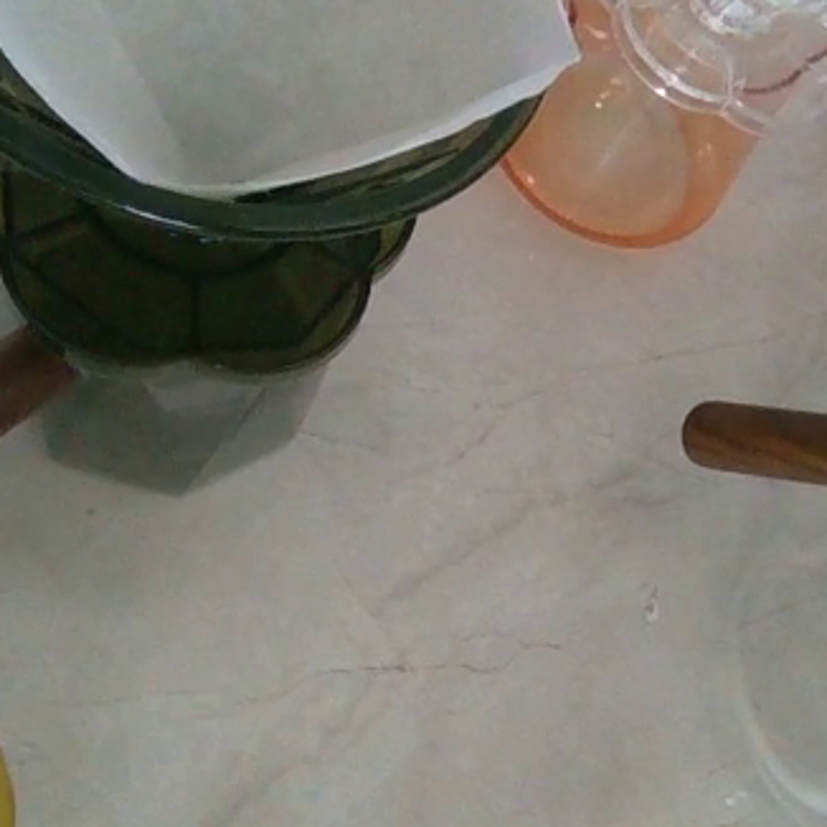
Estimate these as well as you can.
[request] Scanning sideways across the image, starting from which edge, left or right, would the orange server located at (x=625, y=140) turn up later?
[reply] left
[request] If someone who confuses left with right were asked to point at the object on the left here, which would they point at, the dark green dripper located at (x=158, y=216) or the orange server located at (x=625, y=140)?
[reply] the orange server
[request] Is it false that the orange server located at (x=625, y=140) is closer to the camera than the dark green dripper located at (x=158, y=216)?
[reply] yes
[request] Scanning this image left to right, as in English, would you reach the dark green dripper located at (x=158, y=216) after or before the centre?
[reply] before
